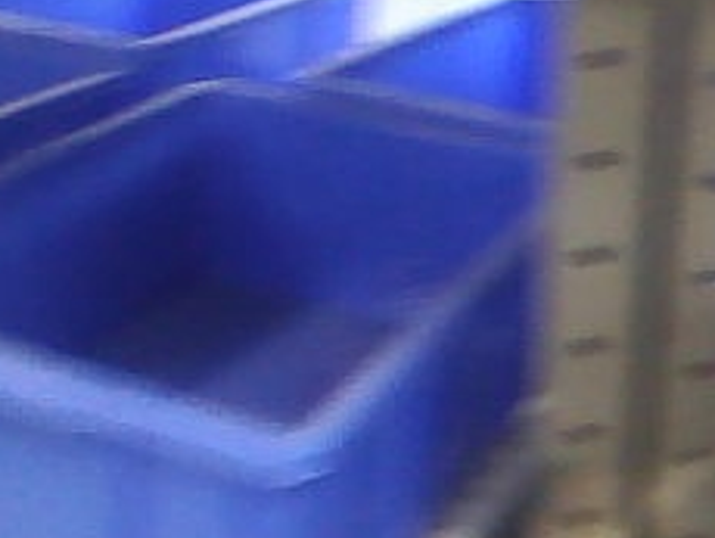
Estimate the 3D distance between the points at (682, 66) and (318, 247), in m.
0.624
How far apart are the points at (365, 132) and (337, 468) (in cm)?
51.8
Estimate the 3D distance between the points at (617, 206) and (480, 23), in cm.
84.1
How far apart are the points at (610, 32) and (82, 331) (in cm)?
57.3
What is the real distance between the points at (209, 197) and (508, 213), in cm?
25.5
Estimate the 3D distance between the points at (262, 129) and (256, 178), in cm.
4.3
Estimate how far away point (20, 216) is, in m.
1.016
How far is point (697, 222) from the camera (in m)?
0.690
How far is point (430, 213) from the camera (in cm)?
119.6
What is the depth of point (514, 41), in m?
1.596
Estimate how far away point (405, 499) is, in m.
0.854
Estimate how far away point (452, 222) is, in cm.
119.2
